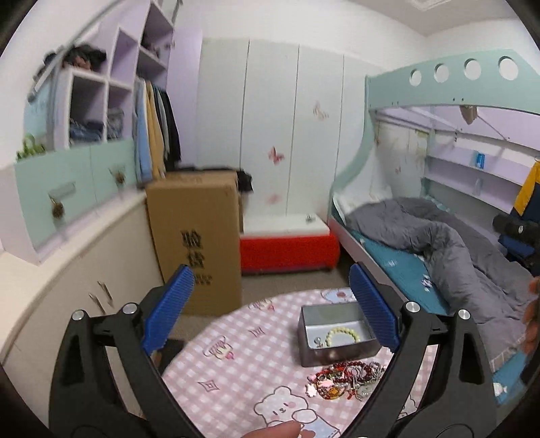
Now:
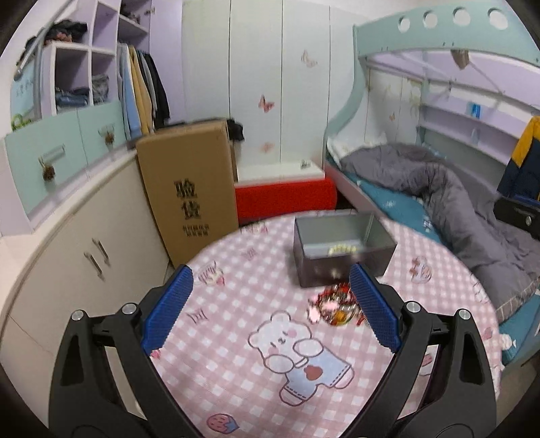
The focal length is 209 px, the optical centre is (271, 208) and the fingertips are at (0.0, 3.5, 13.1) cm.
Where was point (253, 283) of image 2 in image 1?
[259, 360]
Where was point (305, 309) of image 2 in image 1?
[304, 385]
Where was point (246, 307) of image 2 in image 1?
[253, 381]
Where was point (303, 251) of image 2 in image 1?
[306, 336]
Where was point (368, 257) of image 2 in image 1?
[362, 345]
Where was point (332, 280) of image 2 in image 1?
[330, 360]
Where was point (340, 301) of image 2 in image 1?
[335, 379]
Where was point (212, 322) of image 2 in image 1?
[222, 392]
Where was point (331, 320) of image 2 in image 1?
[325, 395]
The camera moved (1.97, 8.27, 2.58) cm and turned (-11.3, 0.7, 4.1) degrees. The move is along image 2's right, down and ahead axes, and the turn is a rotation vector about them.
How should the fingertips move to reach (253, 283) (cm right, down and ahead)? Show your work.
In image 1: (259, 360)
Lens distortion: too large to triangulate
Depth ≈ 29.6 cm
Right of the camera ≈ -2.7 cm
Down from the camera ≈ 11.2 cm
From the fingertips = (right, down, depth) − fingertips = (-2.7, 11.2, 29.6) − (0.0, 3.5, 13.1) = (-2.7, 7.7, 16.5) cm
Between the fingers? no
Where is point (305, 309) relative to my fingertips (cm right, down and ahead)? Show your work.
In image 1: (304, 385)
Lens distortion: too large to triangulate
Depth ≈ 25.5 cm
Right of the camera ≈ 4.5 cm
Down from the camera ≈ 13.6 cm
From the fingertips = (right, down, depth) − fingertips = (4.5, 13.6, 25.5) − (0.0, 3.5, 13.1) = (4.5, 10.1, 12.4) cm
Between the fingers? no
